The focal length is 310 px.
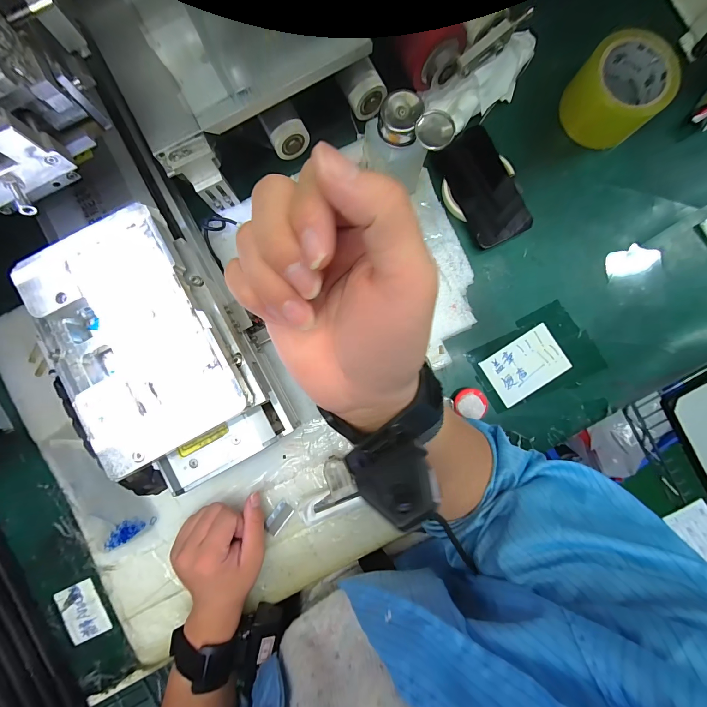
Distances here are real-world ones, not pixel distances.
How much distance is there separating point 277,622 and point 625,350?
52.1 cm

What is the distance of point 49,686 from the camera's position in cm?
33.8

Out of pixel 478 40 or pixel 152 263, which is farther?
pixel 478 40

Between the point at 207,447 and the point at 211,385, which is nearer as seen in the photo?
the point at 211,385

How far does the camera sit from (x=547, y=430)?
38.2 centimetres

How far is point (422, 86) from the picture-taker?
0.341 meters

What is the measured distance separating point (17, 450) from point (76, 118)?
38.7 cm

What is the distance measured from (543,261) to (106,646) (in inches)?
28.30

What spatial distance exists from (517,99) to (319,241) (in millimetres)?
443

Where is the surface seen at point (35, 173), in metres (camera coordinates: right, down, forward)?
(-0.219, -0.123, 0.210)

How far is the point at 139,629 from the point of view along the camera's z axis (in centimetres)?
35.2

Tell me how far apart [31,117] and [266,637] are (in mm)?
495

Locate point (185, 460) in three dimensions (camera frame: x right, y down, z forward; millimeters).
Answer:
(-156, 100, 284)

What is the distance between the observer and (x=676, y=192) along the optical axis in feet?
1.268

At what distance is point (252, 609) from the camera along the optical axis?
0.348 m

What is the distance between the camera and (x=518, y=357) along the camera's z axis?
1.262ft

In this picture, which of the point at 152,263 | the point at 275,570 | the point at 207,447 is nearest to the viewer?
the point at 152,263

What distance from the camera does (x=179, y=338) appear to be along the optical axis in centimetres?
24.5

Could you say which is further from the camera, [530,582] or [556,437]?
[556,437]

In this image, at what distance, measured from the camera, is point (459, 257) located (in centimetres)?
37.0

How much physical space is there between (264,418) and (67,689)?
0.403 metres

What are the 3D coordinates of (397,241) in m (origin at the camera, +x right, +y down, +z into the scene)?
(0.015, -0.039, 0.107)

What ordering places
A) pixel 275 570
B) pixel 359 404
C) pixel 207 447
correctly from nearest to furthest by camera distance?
pixel 359 404 < pixel 207 447 < pixel 275 570
